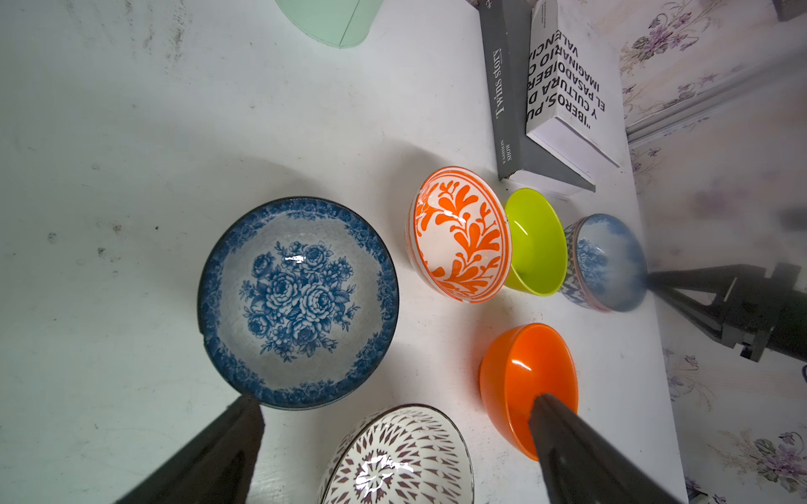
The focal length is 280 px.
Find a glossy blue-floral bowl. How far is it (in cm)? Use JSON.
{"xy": [298, 303], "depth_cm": 21.3}
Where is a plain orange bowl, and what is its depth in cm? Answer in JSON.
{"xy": [528, 364], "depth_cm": 30.8}
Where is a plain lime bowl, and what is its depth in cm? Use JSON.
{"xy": [539, 263], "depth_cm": 34.7}
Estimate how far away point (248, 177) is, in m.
0.220
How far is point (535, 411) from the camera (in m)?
0.095
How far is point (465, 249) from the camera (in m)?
0.295
